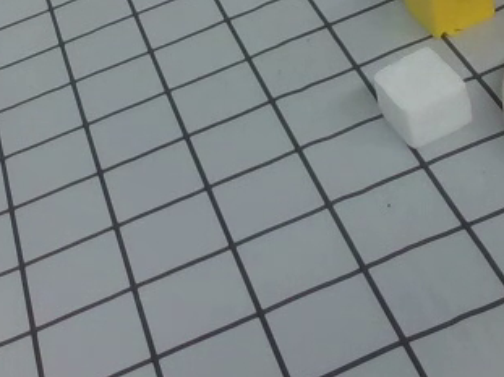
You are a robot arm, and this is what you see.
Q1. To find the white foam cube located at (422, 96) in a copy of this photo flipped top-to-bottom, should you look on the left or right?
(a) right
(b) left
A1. a

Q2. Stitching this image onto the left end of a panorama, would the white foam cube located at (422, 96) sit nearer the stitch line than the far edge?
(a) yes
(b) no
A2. a

